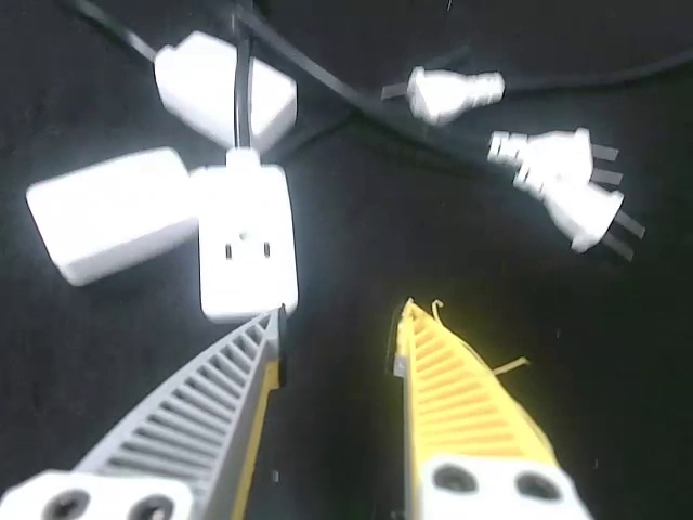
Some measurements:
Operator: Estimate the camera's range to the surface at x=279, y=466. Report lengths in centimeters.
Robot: The surface at x=279, y=466 sits about 14.9 centimeters away.
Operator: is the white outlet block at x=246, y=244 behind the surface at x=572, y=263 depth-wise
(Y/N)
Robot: N.
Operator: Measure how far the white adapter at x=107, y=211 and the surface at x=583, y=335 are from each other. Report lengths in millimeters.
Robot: roughly 166 millimeters
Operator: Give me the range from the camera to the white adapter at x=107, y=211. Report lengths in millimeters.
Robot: Approximately 157 millimeters.
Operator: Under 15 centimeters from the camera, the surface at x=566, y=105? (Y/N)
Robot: N.
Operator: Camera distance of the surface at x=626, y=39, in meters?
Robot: 0.241 meters.
